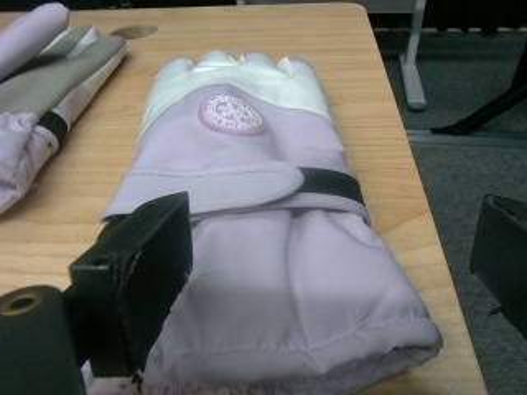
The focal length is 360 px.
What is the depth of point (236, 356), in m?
0.089
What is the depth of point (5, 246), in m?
0.165
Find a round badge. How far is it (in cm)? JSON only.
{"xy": [229, 116], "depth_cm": 15.6}
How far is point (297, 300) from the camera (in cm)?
10.0
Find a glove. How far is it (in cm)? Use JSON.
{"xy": [25, 81], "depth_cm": 22.9}
